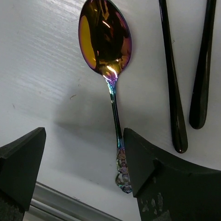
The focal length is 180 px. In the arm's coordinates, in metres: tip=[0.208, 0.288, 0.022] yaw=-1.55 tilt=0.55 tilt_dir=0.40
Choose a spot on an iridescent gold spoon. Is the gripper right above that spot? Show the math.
Iridescent gold spoon: pixel (105, 37)
Where the gripper would land: (86, 127)
Error right in the image ≈ 0.018 m
Error up in the image ≈ 0.073 m
Image right, in the arm's axes = (cos(yaw), sin(yaw)) = (cos(-1.55), sin(-1.55)) = (0.021, -1.000)
Image up, in the arm's axes = (-sin(yaw), cos(yaw)) = (1.000, 0.021)
Move = error right · image right + error up · image up = 0.018 · (0.021, -1.000) + 0.073 · (1.000, 0.021) = (0.073, -0.016) m
Goal = tip + move = (0.208, 0.288) + (0.073, -0.016) = (0.281, 0.272) m
Length of the move = √(0.073² + (-0.016)²) = 0.075 m
Lined up (within 0.02 m)? 0.075 ≥ 0.02, so no
